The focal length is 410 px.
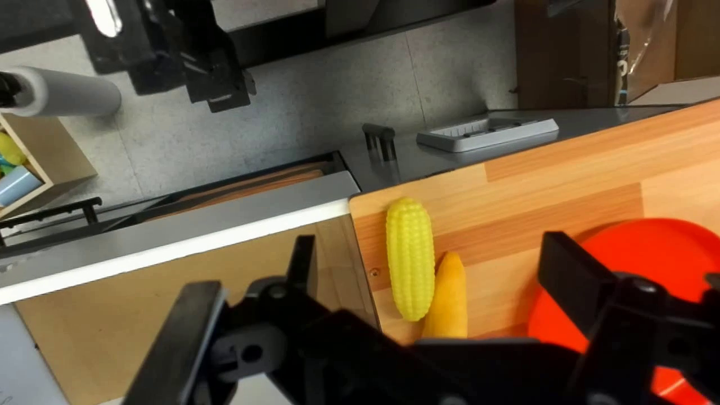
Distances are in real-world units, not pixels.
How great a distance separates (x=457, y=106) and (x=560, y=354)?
2.812ft

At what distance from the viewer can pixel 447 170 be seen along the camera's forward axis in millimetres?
319

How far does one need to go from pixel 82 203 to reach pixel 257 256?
500mm

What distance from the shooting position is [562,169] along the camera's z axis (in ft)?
1.050

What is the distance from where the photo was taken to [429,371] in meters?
0.075

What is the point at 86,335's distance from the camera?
41.2cm

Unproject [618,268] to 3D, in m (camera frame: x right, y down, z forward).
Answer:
(0.208, 0.052, 0.333)

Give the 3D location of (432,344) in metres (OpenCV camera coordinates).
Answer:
(0.017, 0.033, 0.096)

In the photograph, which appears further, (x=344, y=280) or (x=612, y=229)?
(x=344, y=280)

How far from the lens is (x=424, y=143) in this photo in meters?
0.528

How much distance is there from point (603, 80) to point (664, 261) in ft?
0.941

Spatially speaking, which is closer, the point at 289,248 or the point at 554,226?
the point at 554,226

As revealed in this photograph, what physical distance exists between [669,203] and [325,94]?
2.240 feet

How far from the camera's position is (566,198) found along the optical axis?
0.327 m

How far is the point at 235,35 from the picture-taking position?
81.8 cm

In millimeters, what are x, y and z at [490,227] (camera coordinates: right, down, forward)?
(103, 19, 328)

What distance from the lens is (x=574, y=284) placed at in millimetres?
137

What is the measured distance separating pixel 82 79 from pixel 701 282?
0.930m

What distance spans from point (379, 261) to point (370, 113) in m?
0.625

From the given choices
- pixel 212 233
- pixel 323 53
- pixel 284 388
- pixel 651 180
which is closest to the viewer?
pixel 284 388

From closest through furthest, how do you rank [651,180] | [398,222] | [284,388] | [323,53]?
1. [284,388]
2. [398,222]
3. [651,180]
4. [323,53]

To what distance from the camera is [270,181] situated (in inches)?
27.86

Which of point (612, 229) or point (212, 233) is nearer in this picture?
point (612, 229)
